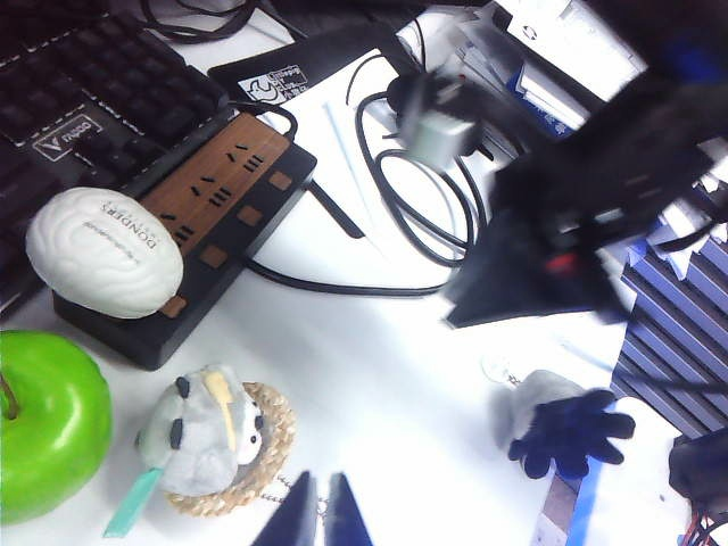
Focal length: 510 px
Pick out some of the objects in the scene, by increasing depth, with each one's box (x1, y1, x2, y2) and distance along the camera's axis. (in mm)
green apple: [0, 331, 111, 524]; 214 mm
gray plush toy: [138, 366, 263, 496]; 239 mm
white brain model: [26, 188, 183, 318]; 246 mm
woven straw hat: [165, 382, 296, 516]; 273 mm
black keyboard: [0, 0, 232, 311]; 340 mm
black power strip: [53, 114, 316, 370]; 344 mm
black cable: [247, 259, 444, 297]; 368 mm
black cable: [229, 100, 298, 142]; 456 mm
black cable: [139, 0, 259, 43]; 512 mm

